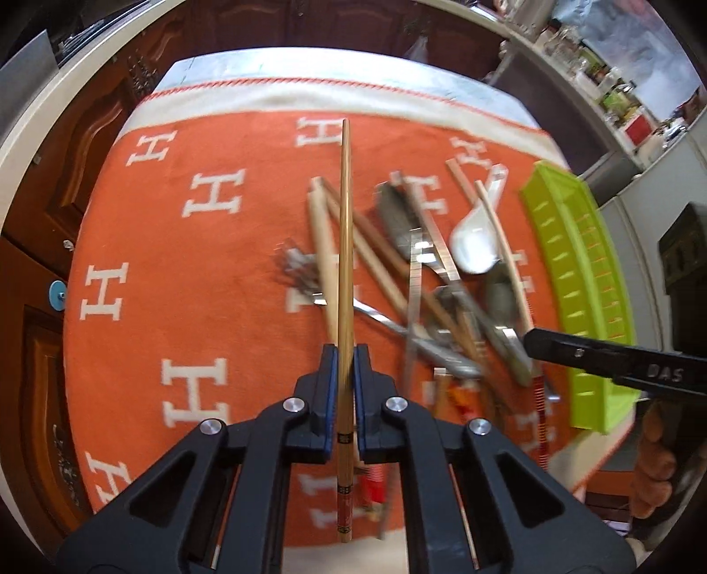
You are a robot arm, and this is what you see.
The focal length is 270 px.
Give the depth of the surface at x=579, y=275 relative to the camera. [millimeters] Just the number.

189

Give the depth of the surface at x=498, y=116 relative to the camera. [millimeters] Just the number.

339

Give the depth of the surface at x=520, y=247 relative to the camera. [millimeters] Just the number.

234

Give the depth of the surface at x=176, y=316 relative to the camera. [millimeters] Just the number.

154

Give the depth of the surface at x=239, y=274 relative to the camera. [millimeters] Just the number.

173

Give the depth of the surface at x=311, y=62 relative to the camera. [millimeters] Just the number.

295

